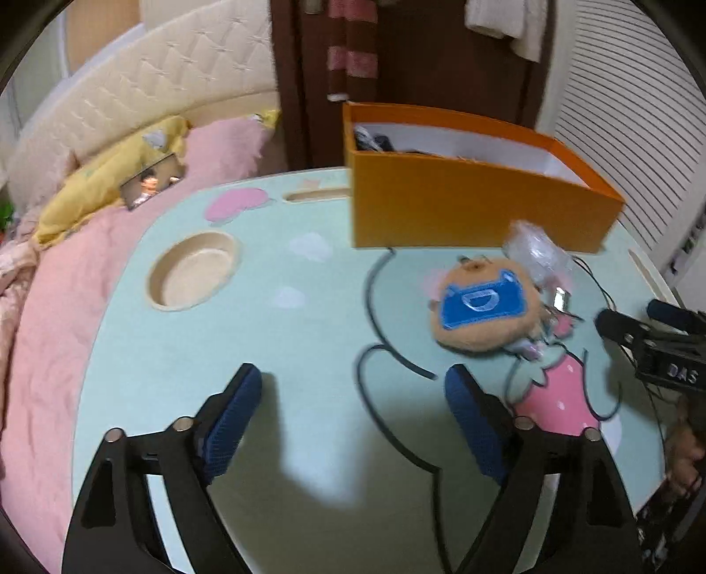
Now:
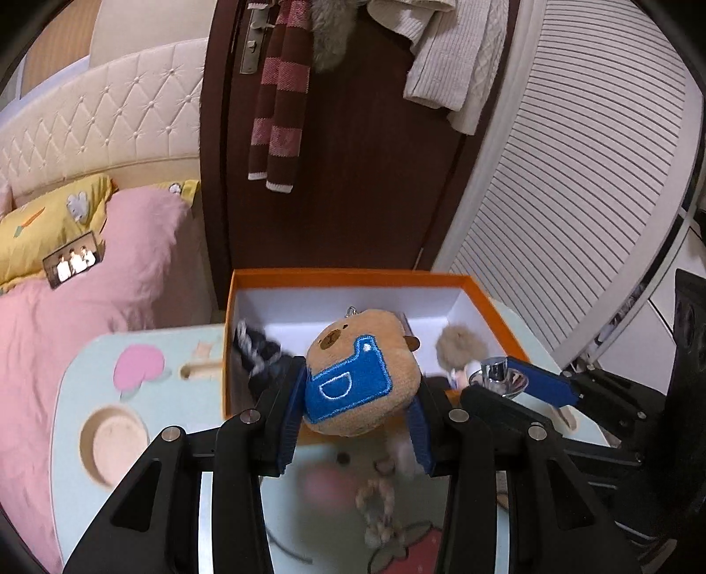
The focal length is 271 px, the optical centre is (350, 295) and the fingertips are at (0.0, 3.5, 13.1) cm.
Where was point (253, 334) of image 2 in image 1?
[376, 137]
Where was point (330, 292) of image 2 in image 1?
[438, 131]
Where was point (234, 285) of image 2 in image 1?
[349, 120]
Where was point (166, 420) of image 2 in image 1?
[268, 231]
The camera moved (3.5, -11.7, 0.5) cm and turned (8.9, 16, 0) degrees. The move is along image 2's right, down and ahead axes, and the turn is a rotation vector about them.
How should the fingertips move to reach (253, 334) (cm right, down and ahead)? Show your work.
Same point in image 1: (376, 137)
Lens distortion: too large to triangulate
Depth by eye ~ 17.8 cm
Right of the camera ~ -6.8 cm
Down from the camera ~ 2.7 cm
Offset = (right, down, depth) - fingertips = (-6.8, 2.7, 17.8) - (0.0, 3.5, 13.1) = (-6.8, -0.8, 4.7) cm
Would the fingertips close on that exact spot? no
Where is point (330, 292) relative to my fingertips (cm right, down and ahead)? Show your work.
Same point in image 1: (438, 131)
Lens distortion: too large to triangulate
Depth by eye ~ 24.5 cm
Right of the camera = (x - centre x) * depth / focal length = (330 - 350) * 24.5 / 271 = -1.8 cm
Down from the camera = (y - centre y) * depth / focal length = (292 - 295) * 24.5 / 271 = -0.3 cm
Offset = (right, down, depth) - fingertips = (-1.8, -0.3, 24.5) - (0.0, 3.5, 13.1) = (-1.8, -3.8, 11.4) cm
Would the fingertips close on that exact spot? no
